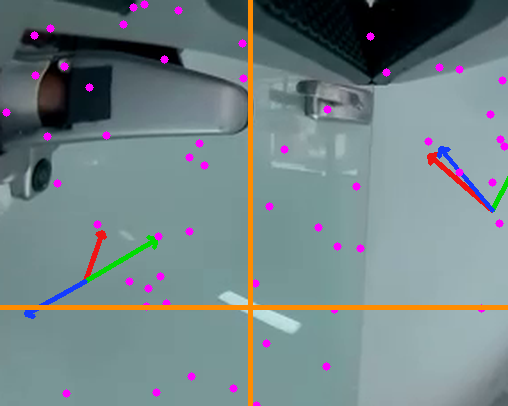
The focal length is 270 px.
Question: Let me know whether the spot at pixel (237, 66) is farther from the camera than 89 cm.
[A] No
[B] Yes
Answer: [A] No

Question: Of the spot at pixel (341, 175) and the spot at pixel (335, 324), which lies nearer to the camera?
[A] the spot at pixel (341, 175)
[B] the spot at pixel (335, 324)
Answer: [A] the spot at pixel (341, 175)

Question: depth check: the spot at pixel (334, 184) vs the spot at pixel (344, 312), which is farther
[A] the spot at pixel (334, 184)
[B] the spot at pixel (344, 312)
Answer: [B] the spot at pixel (344, 312)

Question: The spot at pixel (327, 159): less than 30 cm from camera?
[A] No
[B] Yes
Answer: [A] No

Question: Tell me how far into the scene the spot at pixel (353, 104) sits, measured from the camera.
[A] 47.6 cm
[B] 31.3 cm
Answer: [A] 47.6 cm

